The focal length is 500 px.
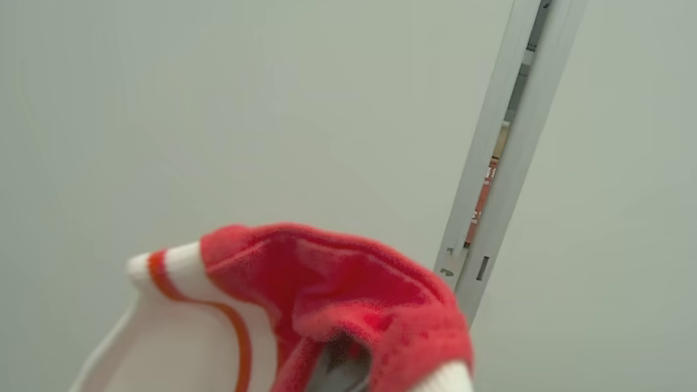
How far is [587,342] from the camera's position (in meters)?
0.70

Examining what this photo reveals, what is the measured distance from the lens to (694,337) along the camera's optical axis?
715mm

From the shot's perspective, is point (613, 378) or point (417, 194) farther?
point (613, 378)

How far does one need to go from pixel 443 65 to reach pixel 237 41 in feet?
0.77

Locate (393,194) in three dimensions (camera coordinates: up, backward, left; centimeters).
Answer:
(0.1, -62.8, -5.8)

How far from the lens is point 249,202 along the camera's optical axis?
0.61 metres

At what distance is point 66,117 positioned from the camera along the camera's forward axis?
22.26 inches

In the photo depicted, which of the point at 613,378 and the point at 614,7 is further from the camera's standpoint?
the point at 613,378

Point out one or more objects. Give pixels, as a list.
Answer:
- cloth (343, 300)

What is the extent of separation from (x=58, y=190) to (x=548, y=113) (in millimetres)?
596

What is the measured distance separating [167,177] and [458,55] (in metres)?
0.37

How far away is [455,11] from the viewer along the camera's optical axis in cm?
58.1

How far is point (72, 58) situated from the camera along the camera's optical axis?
1.810 ft

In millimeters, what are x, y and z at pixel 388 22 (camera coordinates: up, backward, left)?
(193, -577, -46)

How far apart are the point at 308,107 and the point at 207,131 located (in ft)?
0.39

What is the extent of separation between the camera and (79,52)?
1.806ft

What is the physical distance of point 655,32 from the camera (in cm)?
60.4

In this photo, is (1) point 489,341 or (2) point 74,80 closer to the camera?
(2) point 74,80
